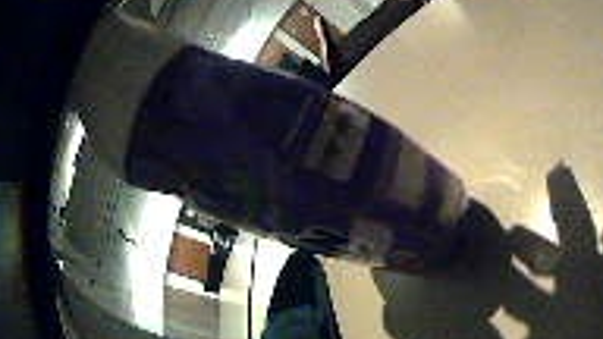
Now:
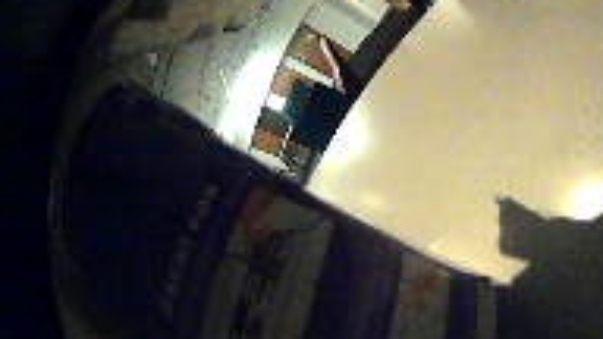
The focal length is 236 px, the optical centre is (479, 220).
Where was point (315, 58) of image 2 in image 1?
[306, 34]
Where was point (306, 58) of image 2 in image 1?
[297, 33]
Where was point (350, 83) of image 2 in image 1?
[336, 64]
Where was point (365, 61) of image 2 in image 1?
[355, 44]
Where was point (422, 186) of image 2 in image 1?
hidden
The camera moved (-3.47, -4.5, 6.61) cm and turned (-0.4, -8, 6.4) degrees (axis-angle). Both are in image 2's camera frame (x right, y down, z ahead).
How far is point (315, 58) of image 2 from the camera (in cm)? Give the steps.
Match in image 1: (306, 34)
Lens distortion: too large to triangulate
Depth by eye ≈ 318.7 cm
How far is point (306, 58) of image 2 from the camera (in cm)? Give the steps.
Match in image 1: (297, 33)
Lens distortion: too large to triangulate
Depth by eye ≈ 307.9 cm
